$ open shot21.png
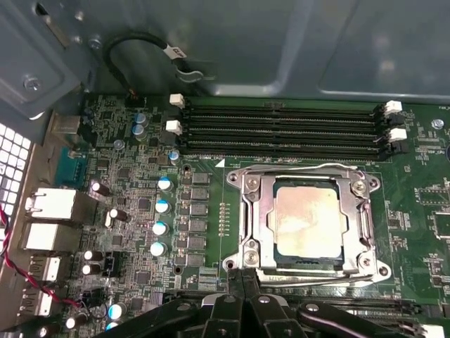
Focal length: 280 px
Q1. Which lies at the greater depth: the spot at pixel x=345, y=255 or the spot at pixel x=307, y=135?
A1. The spot at pixel x=307, y=135

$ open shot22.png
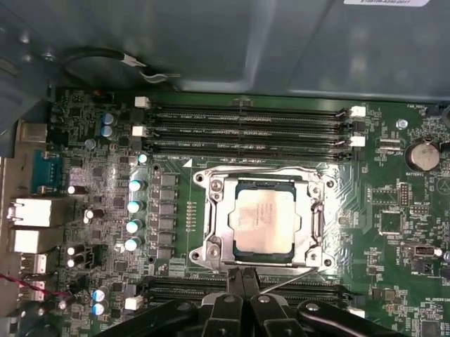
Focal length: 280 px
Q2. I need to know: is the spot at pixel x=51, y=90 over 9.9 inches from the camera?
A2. No

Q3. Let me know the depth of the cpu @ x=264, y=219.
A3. 7.6 inches

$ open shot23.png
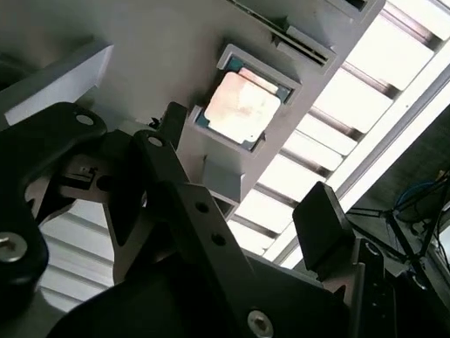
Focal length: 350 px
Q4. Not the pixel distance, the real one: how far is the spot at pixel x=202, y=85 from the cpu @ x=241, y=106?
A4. 1.3 inches

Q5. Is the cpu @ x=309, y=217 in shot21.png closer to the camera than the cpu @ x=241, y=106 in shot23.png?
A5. Yes

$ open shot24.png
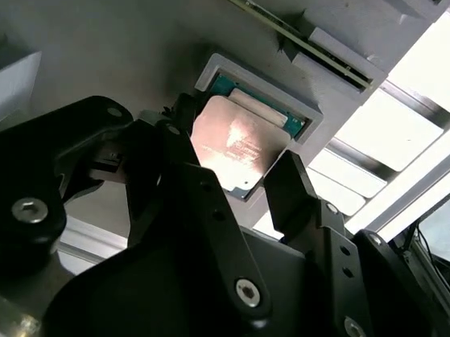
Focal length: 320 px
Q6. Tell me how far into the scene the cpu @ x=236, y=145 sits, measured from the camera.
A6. 5.8 inches

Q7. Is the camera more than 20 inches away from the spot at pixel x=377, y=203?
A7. No

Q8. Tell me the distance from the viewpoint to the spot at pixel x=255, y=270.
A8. 2.7 inches

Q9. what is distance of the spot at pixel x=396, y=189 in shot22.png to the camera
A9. 7.9 inches

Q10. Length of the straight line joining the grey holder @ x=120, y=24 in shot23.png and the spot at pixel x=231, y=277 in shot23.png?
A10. 8.3 inches

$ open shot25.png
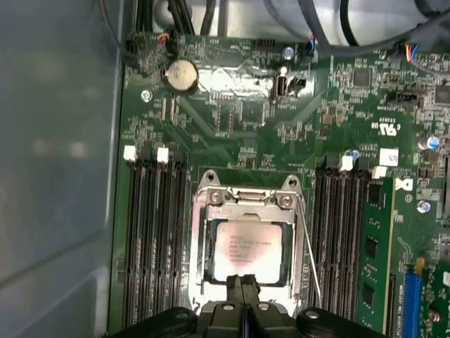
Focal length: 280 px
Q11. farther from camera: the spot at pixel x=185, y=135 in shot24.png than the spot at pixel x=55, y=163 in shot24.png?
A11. Yes

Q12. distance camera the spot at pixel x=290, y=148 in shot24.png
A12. 6.5 inches

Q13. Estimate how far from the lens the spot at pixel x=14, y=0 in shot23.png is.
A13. 8.9 inches

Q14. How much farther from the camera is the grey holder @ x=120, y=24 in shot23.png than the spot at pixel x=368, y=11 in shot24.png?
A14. 4.0 inches

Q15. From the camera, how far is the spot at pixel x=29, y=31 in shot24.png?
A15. 5.3 inches

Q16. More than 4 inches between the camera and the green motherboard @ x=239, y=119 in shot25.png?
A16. Yes

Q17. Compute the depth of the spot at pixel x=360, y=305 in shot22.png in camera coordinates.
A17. 7.0 inches

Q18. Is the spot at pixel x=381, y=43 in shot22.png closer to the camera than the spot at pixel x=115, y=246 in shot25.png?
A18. Yes

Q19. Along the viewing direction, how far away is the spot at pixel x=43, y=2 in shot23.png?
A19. 8.9 inches

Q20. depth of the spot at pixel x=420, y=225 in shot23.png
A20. 51.4 inches

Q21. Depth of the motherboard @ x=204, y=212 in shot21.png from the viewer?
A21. 6.9 inches

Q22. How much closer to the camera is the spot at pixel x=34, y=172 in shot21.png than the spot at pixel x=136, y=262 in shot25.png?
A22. 1.0 inches

